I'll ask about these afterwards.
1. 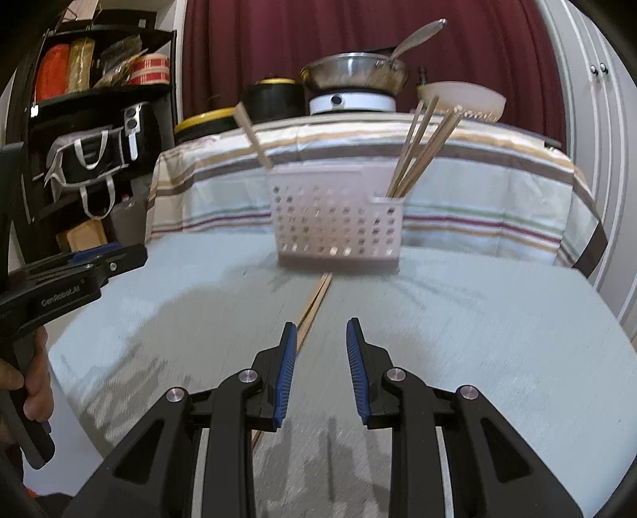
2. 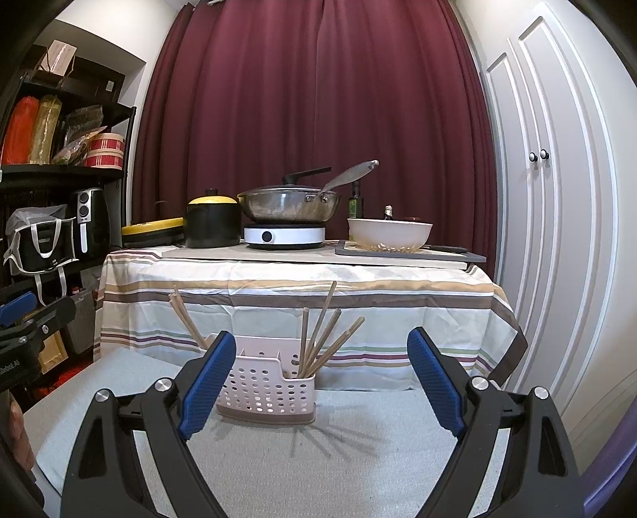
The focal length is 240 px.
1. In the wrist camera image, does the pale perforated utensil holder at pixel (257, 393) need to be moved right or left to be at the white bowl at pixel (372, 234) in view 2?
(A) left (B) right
(B) right
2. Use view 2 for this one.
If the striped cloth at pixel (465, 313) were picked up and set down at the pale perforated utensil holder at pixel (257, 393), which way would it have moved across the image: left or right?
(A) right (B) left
(B) left
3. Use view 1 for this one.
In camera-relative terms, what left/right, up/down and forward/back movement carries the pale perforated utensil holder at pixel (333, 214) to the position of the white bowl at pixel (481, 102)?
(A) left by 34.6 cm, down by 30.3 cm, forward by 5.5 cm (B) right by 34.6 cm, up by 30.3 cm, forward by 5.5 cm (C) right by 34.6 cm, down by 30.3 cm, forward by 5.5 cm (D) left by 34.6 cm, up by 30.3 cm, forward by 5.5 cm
(B) right by 34.6 cm, up by 30.3 cm, forward by 5.5 cm
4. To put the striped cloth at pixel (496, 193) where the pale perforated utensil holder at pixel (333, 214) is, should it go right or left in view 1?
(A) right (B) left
(B) left
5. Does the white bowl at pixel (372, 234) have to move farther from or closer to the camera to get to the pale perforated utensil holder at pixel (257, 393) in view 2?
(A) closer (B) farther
(A) closer
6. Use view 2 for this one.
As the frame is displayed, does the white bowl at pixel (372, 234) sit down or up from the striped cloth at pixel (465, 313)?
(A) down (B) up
(B) up
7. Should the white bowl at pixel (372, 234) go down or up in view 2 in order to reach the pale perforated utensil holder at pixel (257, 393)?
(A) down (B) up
(A) down
